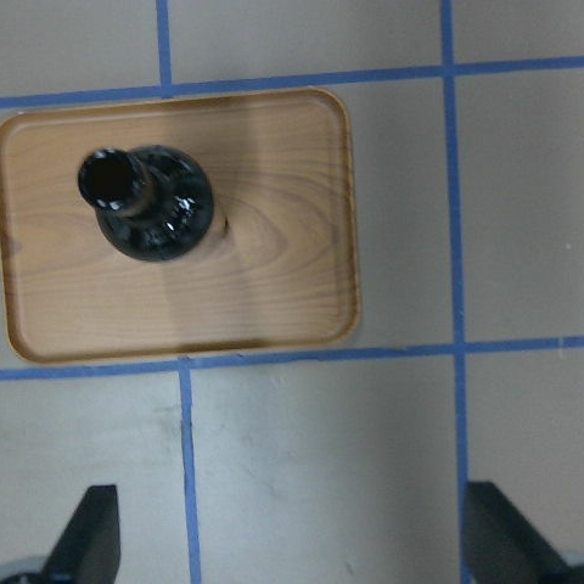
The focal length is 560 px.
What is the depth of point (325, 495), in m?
0.502
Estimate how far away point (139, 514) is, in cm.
50.8
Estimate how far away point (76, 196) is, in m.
0.496
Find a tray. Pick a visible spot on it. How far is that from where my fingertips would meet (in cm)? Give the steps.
Where the fingertips would meet: pixel (286, 495), depth ≈ 16.0 cm
Tray: pixel (276, 285), depth ≈ 49.3 cm
Ahead = object depth − fingertip depth = 49.3 − 16.0 = 33.3 cm
Right of the fingertips ≈ 1.6 cm
Down from the fingertips ≈ -6.3 cm
Distance = √(ahead² + right² + down²) = √(33.3² + 1.6² + (-6.3)²) = 33.9 cm
